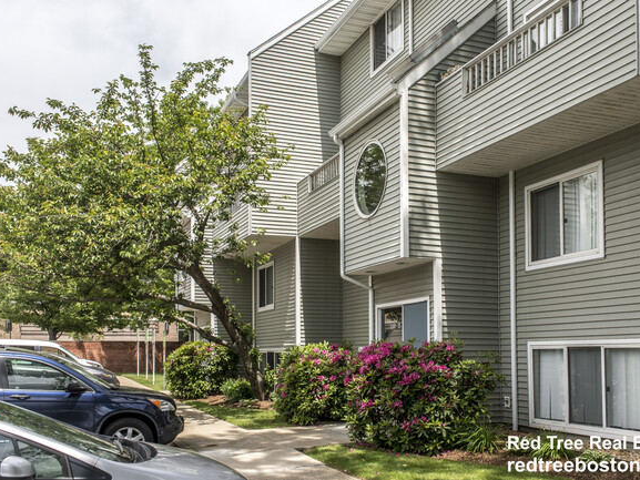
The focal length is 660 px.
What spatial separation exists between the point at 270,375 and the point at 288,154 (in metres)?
6.10

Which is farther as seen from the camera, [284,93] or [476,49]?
[284,93]

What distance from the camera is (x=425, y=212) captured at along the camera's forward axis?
12.0m

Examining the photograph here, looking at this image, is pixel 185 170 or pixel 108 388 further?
pixel 185 170

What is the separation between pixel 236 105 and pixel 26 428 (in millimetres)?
19080

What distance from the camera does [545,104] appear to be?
9514 millimetres

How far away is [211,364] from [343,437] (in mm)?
9246

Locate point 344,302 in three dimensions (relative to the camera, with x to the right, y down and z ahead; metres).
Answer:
(0.68, 1.73, 18.43)

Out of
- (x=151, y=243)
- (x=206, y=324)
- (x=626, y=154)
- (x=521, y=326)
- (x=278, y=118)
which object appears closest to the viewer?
(x=626, y=154)

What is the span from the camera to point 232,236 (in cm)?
1741

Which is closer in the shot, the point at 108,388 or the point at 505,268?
the point at 108,388

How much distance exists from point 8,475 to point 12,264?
13.4m

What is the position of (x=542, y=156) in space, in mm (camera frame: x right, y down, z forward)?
(3778, -1410, 11172)

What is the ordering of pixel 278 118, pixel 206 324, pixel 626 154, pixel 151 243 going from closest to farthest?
1. pixel 626 154
2. pixel 151 243
3. pixel 278 118
4. pixel 206 324

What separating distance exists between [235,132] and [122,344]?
2481 centimetres

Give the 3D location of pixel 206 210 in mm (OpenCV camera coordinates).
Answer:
(-2637, -698, 15472)

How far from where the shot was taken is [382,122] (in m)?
13.0

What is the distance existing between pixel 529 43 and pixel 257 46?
10423 mm

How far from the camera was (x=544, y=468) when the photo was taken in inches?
342

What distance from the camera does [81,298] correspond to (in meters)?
16.9

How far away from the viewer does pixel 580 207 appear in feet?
34.6

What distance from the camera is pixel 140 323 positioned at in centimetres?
2167

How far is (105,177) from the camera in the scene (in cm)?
1545
